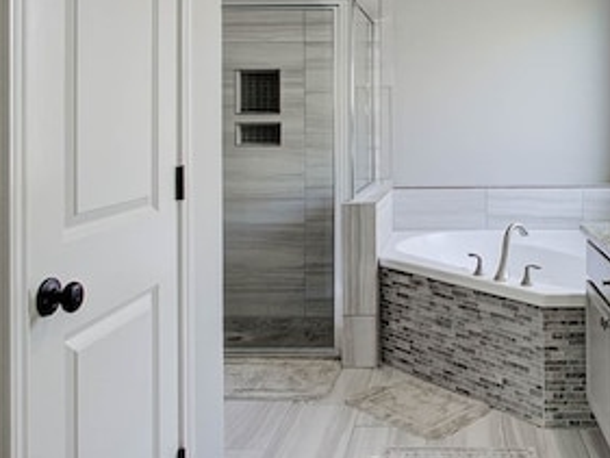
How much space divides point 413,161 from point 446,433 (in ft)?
6.28

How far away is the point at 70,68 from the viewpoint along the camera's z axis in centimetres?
131

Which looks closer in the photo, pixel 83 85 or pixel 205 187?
pixel 83 85

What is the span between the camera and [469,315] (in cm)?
289

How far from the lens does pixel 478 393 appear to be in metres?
2.89

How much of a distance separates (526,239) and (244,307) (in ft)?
5.70

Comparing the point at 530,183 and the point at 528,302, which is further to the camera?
the point at 530,183

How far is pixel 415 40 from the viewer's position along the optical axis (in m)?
4.00

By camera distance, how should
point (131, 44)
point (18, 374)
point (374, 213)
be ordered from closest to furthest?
point (18, 374) → point (131, 44) → point (374, 213)

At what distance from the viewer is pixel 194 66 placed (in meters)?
1.85

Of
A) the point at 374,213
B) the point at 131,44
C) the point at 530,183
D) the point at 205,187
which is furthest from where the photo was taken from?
the point at 530,183

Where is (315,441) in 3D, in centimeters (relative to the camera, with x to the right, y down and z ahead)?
(7, 82, 269)

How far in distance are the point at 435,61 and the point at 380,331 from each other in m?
1.72

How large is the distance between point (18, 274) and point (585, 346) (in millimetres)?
2082

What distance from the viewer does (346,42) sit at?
3498 mm

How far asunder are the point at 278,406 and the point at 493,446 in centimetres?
99

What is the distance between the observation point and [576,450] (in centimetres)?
239

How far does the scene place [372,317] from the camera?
338cm

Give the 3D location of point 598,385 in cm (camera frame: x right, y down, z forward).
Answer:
(104, 56, 223)

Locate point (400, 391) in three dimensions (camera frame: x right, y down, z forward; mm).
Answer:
(460, 742, 3078)

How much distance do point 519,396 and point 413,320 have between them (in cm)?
69

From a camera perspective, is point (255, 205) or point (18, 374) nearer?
point (18, 374)

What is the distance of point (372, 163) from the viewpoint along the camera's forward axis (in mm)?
3991
